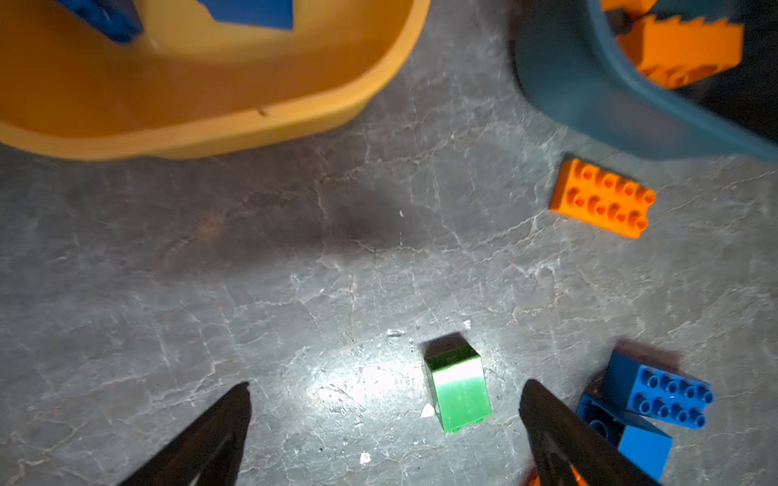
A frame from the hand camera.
In the eye-in-hand camera, how far vertically is the orange lego at <595, 196> from the gripper's approach line? Up by 33 millimetres
how far do I still have to push forward to be even with the orange lego at <595, 196> 105 millimetres
Compute the distance between the fingertips and the blue brick at <652, 392>. 204 millimetres
lateral offset of the orange lego at <595, 196> from the gripper fingers? Right by 136 millimetres
